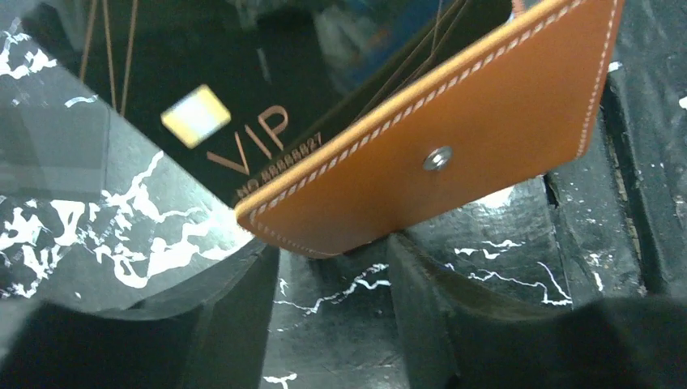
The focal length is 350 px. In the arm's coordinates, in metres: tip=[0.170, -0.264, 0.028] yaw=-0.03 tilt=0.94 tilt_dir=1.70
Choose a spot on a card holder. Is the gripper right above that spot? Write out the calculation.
Card holder: at (488, 121)
Spot straight below the gripper: (331, 239)
Gap right in the picture ≈ 0.053 m
Gap up in the picture ≈ 0.036 m
Picture right, in the arm's axes = (cos(yaw), sin(yaw)) = (cos(-0.03), sin(-0.03)) = (1.000, -0.030)
Picture up, in the arm's axes = (-sin(yaw), cos(yaw)) = (0.030, 1.000)
Move = gap right · picture right + gap up · picture up = 0.053 · (1.000, -0.030) + 0.036 · (0.030, 1.000) = (0.054, 0.034) m
Target = tip + move = (0.170, -0.264) + (0.054, 0.034) = (0.224, -0.230) m
Length of the move = √(0.054² + 0.034²) = 0.064 m
Lined up (within 0.02 m)? 0.064 ≥ 0.02, so no
